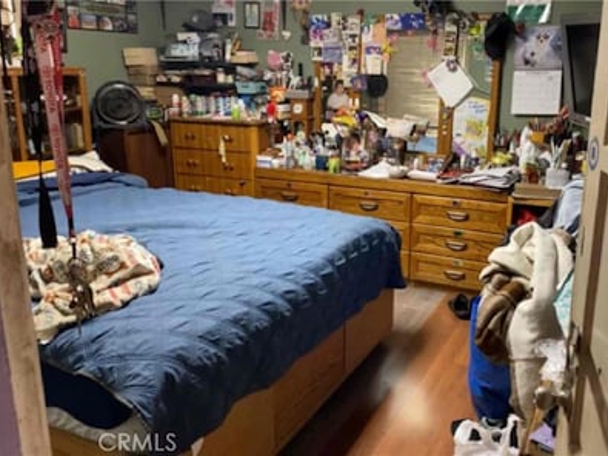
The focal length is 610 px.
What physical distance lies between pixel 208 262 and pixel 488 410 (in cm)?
123

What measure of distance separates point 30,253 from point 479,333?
4.92 feet

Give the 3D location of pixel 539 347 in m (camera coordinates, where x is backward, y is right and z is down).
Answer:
(-1.63, 0.65, 0.33)

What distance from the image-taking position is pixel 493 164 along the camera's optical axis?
12.6ft

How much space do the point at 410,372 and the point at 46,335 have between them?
167 centimetres

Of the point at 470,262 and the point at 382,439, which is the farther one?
the point at 470,262

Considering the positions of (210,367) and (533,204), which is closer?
(210,367)

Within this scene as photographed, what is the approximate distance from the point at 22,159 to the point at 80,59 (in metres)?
0.96

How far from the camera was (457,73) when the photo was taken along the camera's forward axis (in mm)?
3948

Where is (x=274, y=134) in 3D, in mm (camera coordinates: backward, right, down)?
(-4537, -213, -692)

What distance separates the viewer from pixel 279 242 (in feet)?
8.32

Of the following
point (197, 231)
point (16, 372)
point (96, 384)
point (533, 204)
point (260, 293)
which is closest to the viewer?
point (16, 372)

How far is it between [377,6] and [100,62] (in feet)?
6.80

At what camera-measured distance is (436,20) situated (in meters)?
3.93

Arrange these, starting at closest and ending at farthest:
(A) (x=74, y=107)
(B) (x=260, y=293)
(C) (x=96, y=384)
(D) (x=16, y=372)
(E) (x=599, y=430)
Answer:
(D) (x=16, y=372) → (E) (x=599, y=430) → (C) (x=96, y=384) → (B) (x=260, y=293) → (A) (x=74, y=107)

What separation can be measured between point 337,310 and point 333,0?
2.65 m

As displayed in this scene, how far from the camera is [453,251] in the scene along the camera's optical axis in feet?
12.1

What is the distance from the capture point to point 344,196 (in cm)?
402

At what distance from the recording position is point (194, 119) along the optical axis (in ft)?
15.1

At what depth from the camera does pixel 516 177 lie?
352 centimetres

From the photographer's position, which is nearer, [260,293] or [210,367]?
[210,367]

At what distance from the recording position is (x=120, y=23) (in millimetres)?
4688

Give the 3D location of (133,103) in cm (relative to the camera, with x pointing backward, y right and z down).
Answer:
(-457, -125, -91)
